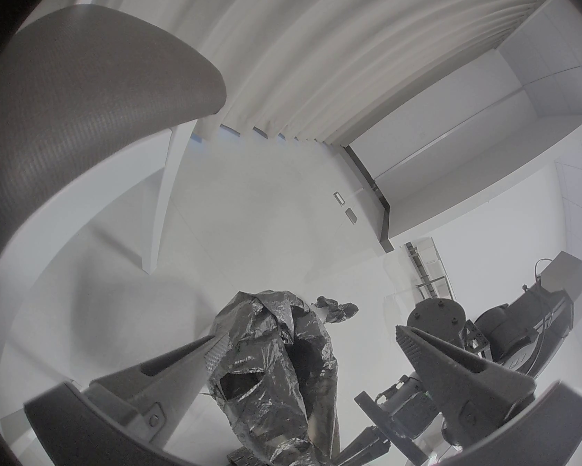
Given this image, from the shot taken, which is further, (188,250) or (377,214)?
(377,214)

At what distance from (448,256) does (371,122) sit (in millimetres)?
2237

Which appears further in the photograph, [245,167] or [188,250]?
[245,167]

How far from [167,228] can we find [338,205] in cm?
111.6

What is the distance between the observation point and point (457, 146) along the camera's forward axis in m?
1.667

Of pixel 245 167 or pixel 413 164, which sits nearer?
pixel 245 167

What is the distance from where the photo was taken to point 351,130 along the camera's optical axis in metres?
1.879

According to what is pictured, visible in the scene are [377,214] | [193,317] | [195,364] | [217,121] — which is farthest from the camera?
[377,214]

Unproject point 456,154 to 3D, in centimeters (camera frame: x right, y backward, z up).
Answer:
(220.7, -171.6, 111.0)

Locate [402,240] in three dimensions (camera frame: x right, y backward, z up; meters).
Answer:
(1.046, -1.495, -0.065)

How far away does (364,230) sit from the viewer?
1460 millimetres

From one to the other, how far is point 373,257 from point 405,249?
4.933ft

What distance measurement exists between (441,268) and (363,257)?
6.378 ft

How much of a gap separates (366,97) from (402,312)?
1856 mm

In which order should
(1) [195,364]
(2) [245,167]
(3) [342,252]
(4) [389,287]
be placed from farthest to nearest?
(4) [389,287] > (3) [342,252] > (2) [245,167] > (1) [195,364]

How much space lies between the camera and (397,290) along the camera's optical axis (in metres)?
1.401

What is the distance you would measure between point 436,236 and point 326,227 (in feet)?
7.310

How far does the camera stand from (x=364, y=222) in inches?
61.07

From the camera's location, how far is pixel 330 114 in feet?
3.795

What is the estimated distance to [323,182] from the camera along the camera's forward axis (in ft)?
4.305

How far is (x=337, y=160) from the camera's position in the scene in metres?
1.882

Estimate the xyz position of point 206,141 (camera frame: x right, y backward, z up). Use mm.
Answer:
(-371, -701, 398)

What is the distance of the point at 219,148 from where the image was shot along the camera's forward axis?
2.427 feet
